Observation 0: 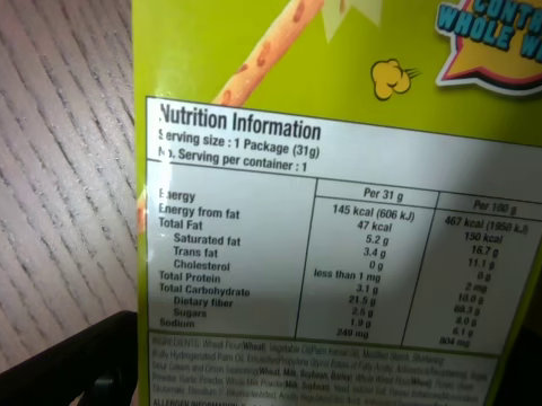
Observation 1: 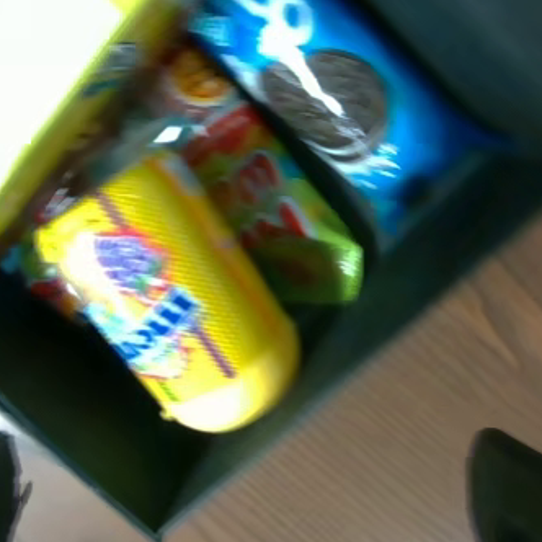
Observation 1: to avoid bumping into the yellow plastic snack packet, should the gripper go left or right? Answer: Right
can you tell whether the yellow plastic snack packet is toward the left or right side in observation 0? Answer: Right
